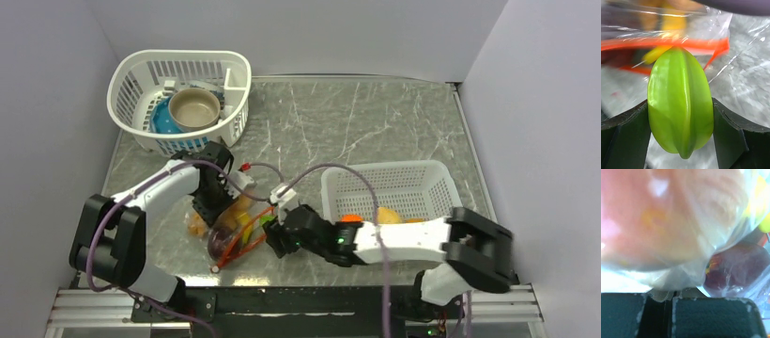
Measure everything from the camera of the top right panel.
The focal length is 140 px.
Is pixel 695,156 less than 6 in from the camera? no
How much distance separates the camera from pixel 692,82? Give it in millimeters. Its depth is about 115 mm.
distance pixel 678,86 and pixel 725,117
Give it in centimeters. My estimate is 4.2 cm.
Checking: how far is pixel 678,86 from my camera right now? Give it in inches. That's 4.3 in.
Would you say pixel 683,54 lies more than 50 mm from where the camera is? yes
